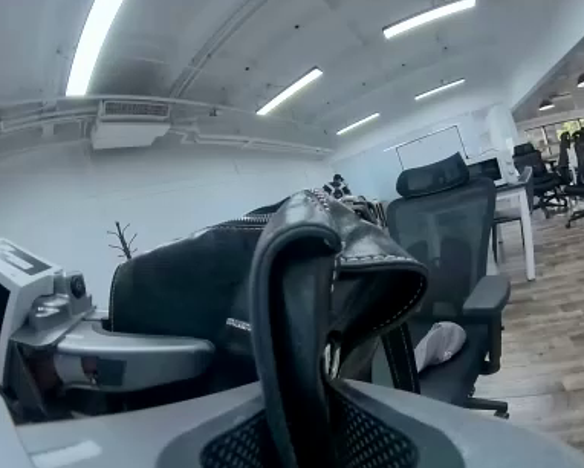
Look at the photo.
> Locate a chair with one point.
[448, 274]
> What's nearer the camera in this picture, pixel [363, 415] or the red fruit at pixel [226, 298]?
I don't see any red fruit in this image.
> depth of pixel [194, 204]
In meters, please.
Roughly 3.55 meters
